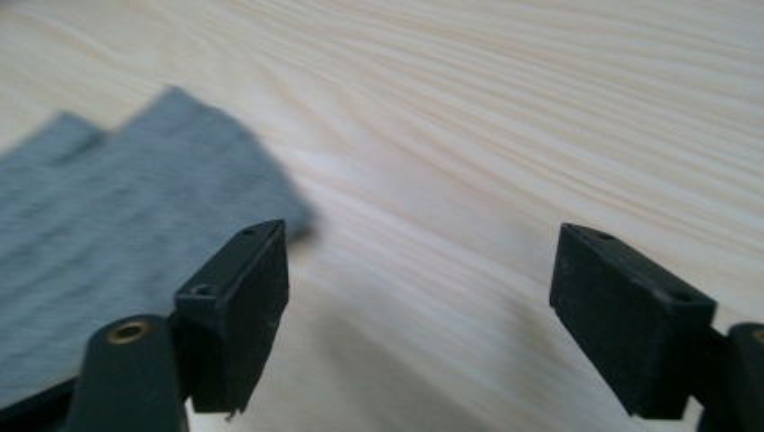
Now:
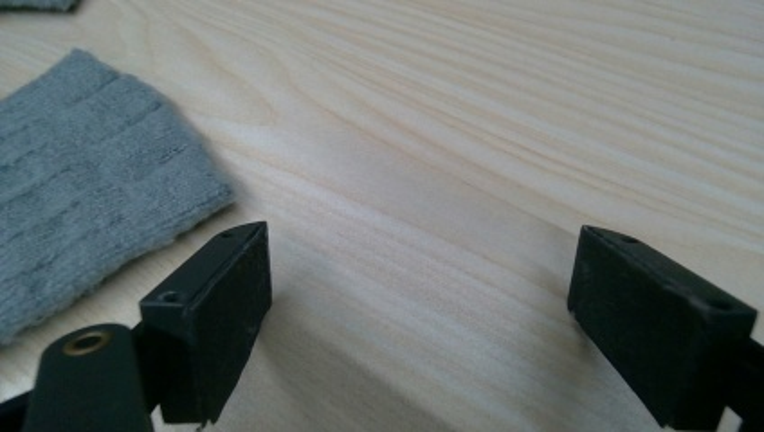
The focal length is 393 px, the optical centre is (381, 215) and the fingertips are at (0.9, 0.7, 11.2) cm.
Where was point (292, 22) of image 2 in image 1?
[355, 57]
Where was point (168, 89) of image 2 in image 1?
[248, 120]
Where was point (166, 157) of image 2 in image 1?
[251, 183]
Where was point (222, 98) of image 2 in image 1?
[296, 128]
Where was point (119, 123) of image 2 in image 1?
[210, 152]
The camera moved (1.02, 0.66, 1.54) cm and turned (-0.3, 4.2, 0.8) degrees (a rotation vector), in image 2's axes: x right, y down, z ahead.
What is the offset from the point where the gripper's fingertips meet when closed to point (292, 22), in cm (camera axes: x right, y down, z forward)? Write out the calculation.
Same point in image 1: (355, 57)
Lens distortion: small
With the camera's turn undone = (355, 57) rotated by (0.3, -4.2, -0.8) degrees = (324, 54)
Parallax in x = 324 - 292 = 32 px
Pixels from centre = 324 - 381 = -57 px
Depth = (focal length × move right - pixels from centre × move ahead) / parallax = (393 × 1.02 - (-57) × 1.54) / 32 = (400.86 - (-87.78)) / 32 = 488.64 / 32 = 15.3 cm
Right of the camera = (x - centre x) × depth / focal length = (292 - 381) × 15.3 / 393 = -3.5 cm
Down from the camera = (y - centre y) × depth / focal length = (22 - 215) × 15.3 / 393 = -7.5 cm
Offset = (right, down, depth) - fingertips = (-3.5, -7.5, 15.3) - (0.9, 0.7, 11.2) = (-4.4, -8.2, 4.1) cm
Would closing now pinch that exact spot? no
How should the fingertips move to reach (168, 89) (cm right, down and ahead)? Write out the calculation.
Same point in image 1: (248, 120)
Lens distortion: small
With the camera's turn undone = (248, 120) rotated by (0.3, -4.2, -0.8) degrees = (213, 117)
Parallax in x = 213 - 168 = 45 px
Pixels from centre = 213 - 381 = -168 px
Depth = (focal length × move right - pixels from centre × move ahead) / parallax = (393 × 1.02 - (-168) × 1.54) / 45 = (400.86 - (-258.72)) / 45 = 659.58 / 45 = 14.7 cm
Right of the camera = (x - centre x) × depth / focal length = (168 - 381) × 14.7 / 393 = -8.0 cm
Down from the camera = (y - centre y) × depth / focal length = (89 - 215) × 14.7 / 393 = -4.7 cm
Offset = (right, down, depth) - fingertips = (-8.0, -4.7, 14.7) - (0.9, 0.7, 11.2) = (-8.9, -5.4, 3.5) cm
Would closing now pinch that exact spot? no
